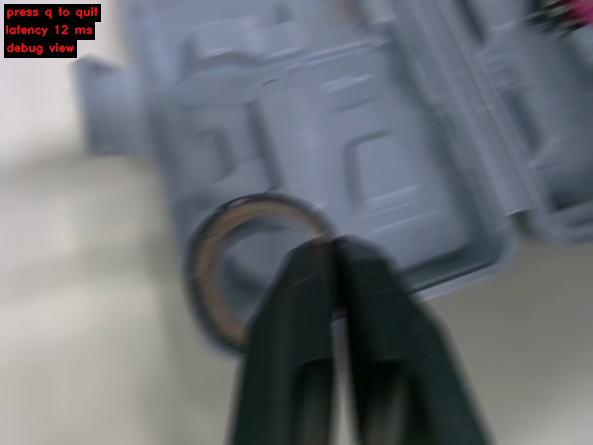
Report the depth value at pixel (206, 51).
Approximately 15.2 centimetres.
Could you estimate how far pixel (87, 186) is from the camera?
Looks like 15.0 centimetres.
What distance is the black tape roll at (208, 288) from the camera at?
About 9.0 centimetres.
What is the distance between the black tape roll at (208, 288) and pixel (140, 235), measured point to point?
That's roughly 7.0 centimetres.
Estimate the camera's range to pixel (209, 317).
8.9 centimetres or so.
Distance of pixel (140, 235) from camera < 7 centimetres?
No
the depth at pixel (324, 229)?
Looks like 10.7 centimetres.
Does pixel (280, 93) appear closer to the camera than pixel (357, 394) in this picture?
No
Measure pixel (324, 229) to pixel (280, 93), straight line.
roughly 7.1 centimetres
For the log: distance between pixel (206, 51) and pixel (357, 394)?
approx 14.2 centimetres
